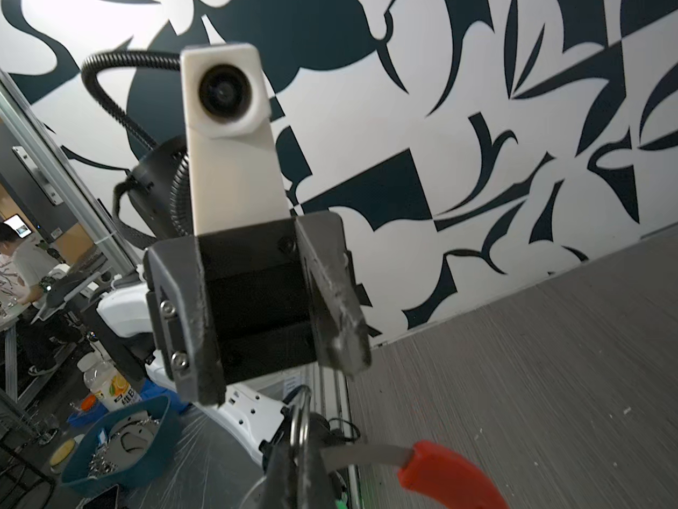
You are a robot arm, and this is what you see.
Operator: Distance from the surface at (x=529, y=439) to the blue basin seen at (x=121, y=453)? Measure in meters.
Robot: Estimated: 0.737 metres.
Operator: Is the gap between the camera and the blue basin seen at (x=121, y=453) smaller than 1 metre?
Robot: Yes
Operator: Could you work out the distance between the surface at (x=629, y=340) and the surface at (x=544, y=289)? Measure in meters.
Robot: Somewhere around 0.145 metres.
